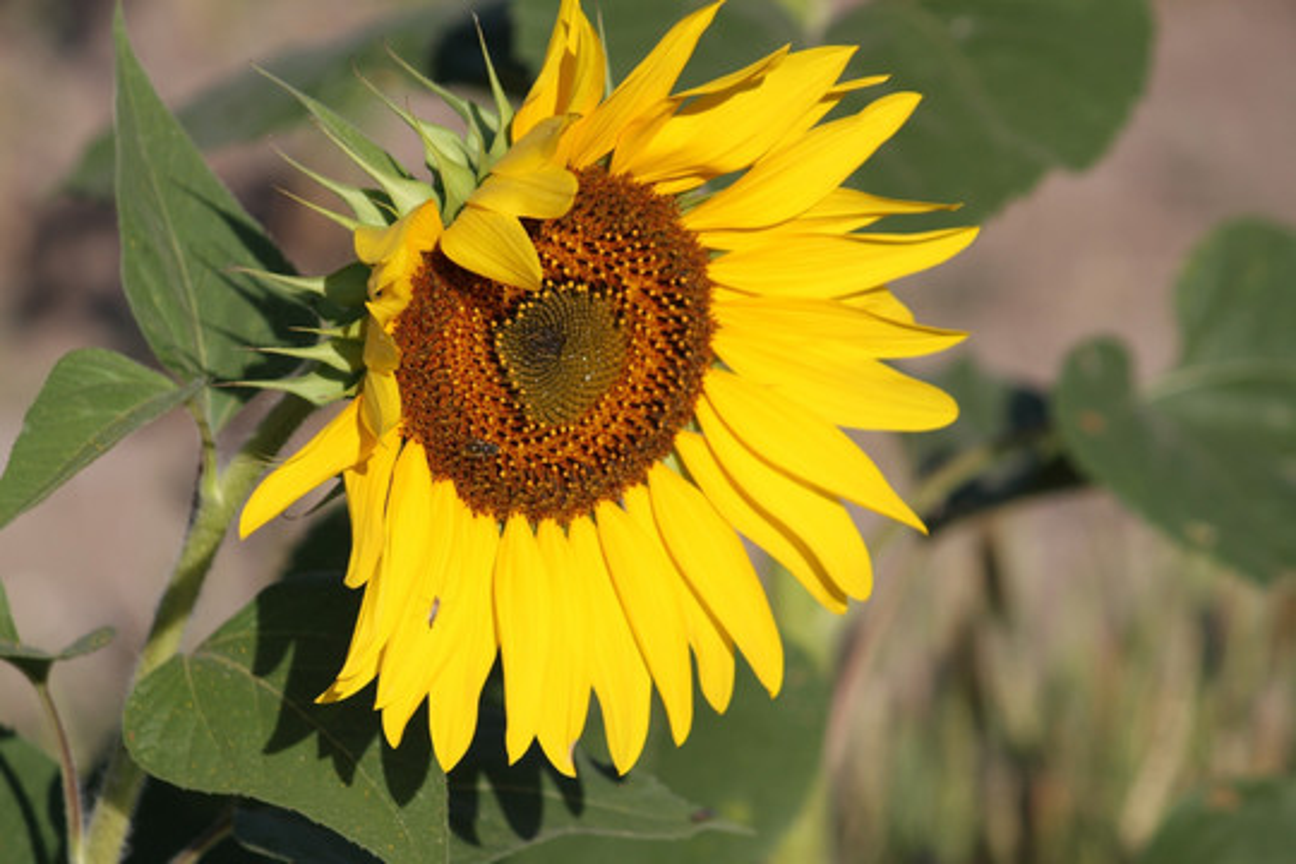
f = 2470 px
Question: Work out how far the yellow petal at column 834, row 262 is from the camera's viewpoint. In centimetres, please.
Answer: 64.6 cm

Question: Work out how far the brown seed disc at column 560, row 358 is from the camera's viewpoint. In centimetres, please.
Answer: 64.8 cm

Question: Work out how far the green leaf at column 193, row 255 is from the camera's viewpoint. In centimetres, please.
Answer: 64.7 cm

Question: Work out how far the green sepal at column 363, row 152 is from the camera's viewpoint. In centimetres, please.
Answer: 57.3 cm

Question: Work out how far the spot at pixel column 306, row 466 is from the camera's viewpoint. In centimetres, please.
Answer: 58.2 cm

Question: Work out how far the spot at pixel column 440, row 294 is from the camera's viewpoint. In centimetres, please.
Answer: 62.1 cm

